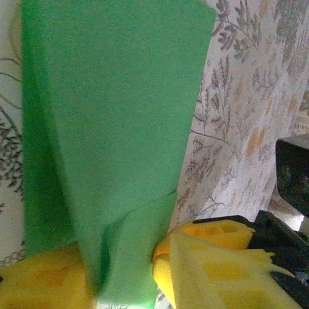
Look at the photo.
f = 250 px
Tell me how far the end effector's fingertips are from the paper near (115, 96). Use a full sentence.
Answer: The paper near (115, 96) sits 56 mm from the gripper's fingertips.
